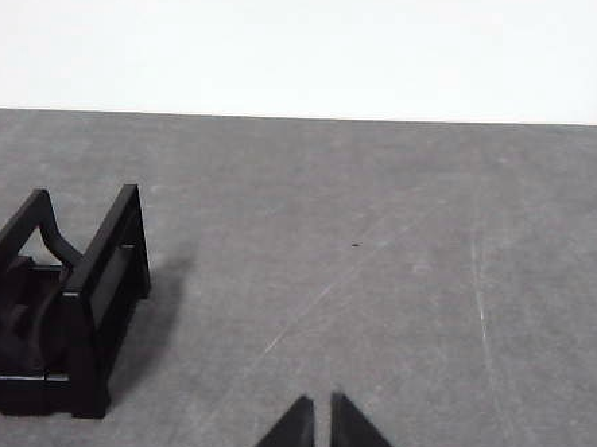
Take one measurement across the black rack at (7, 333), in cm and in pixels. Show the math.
Real span ~ 10.5 cm
Edge pixels: (13, 216), (13, 414)
Apparent span = 414 - 216 = 198 px
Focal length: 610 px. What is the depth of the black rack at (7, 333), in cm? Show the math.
Distance = focal length * real span / apparent span = 610 * 10.5 / 198 = 32.3 cm
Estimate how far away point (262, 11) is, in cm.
65.5
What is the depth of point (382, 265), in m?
0.454
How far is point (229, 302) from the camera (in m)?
0.406
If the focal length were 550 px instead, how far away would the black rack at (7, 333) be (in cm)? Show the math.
Distance = focal length * real span / apparent span = 550 * 10.5 / 198 = 29.2 cm
